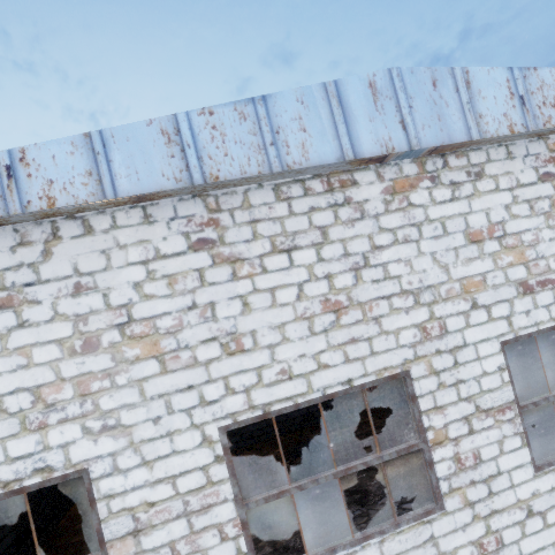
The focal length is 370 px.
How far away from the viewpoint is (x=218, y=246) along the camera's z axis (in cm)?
507

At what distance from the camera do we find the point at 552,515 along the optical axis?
17.8 ft

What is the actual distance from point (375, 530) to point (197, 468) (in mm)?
2700

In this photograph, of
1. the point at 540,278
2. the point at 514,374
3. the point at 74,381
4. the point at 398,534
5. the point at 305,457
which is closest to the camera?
the point at 74,381

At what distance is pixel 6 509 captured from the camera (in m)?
8.31

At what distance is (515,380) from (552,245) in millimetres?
9738

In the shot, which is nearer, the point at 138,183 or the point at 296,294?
the point at 138,183

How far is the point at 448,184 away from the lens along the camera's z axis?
6001mm

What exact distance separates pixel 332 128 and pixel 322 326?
278 centimetres

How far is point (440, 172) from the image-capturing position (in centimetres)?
601

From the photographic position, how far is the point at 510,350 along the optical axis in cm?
1580

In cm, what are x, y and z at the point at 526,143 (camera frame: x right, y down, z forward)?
(417, -221, 645)

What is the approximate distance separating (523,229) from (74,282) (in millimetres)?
6802

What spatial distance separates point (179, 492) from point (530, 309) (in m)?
5.95

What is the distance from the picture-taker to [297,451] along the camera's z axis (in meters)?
11.3

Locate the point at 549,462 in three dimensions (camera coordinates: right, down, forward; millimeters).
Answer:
(4302, 2932, 5616)

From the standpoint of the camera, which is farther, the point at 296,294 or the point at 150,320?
the point at 296,294

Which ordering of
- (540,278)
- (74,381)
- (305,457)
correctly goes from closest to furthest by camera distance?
(74,381) → (540,278) → (305,457)

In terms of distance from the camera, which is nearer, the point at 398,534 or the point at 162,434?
the point at 162,434

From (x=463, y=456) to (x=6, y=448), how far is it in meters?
6.11

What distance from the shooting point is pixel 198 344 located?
479 centimetres

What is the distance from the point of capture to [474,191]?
6.08 m

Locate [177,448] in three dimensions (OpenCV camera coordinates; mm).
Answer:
(-1275, 2194, 4512)
